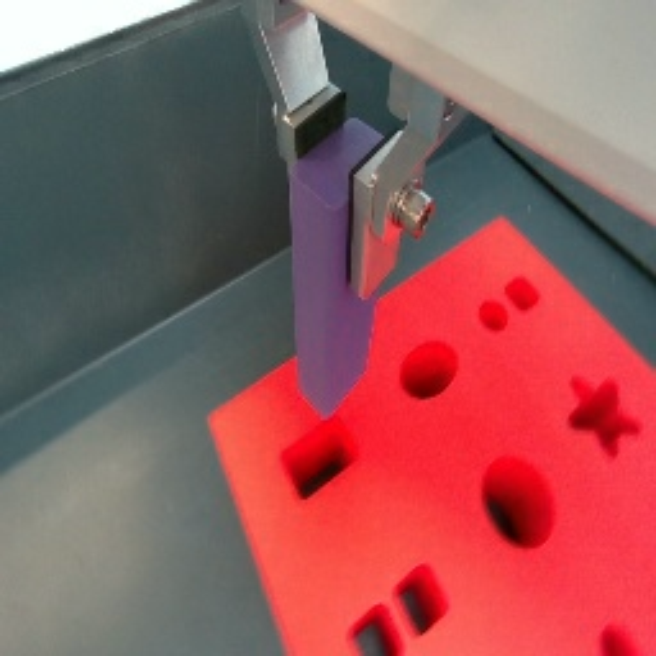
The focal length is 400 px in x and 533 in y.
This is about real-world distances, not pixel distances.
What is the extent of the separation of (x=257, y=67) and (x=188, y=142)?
0.208ft

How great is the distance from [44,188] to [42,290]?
5.4 centimetres

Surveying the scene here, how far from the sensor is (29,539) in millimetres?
248

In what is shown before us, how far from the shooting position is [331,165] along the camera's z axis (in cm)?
12.8

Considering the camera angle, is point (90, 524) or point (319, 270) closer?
point (319, 270)

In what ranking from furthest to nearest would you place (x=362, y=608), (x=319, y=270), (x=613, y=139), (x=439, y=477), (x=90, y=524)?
(x=90, y=524)
(x=439, y=477)
(x=362, y=608)
(x=319, y=270)
(x=613, y=139)

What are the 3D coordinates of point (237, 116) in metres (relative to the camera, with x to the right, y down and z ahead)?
(-0.061, -0.115, 0.289)

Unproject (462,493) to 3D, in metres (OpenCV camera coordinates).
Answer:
(0.072, 0.063, 0.201)

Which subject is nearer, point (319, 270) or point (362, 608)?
point (319, 270)

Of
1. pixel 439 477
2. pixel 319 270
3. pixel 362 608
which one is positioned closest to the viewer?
pixel 319 270

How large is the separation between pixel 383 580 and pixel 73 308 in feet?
0.82

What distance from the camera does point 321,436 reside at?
0.23m

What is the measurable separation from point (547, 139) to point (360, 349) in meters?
0.13

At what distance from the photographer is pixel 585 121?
0.202ft

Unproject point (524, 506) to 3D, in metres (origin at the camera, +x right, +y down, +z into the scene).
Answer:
(0.112, 0.074, 0.219)

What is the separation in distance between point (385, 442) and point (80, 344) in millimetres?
231

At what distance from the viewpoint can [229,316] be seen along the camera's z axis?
0.32m

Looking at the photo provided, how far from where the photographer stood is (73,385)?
0.30 m

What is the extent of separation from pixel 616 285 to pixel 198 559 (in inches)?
13.60

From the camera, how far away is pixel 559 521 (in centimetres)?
19.3

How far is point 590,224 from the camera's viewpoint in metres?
0.35

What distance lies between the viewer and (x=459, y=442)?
213 millimetres

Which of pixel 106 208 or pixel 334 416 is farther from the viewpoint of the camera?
pixel 106 208
